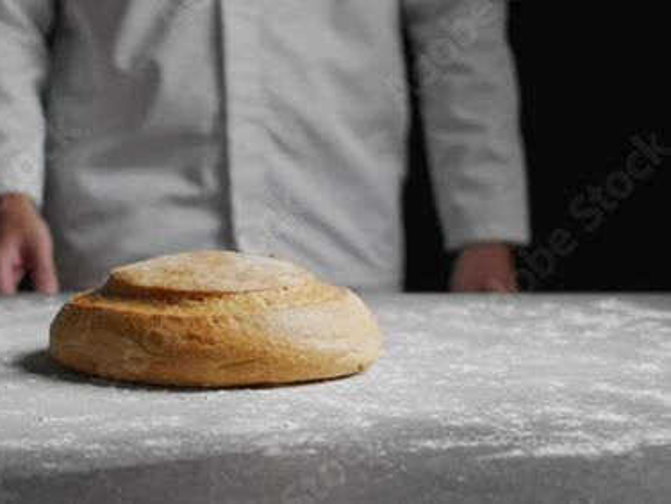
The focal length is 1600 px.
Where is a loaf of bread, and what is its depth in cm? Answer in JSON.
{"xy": [215, 322], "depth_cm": 127.0}
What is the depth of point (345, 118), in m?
1.859
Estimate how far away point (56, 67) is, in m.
1.905
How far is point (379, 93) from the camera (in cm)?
187.1
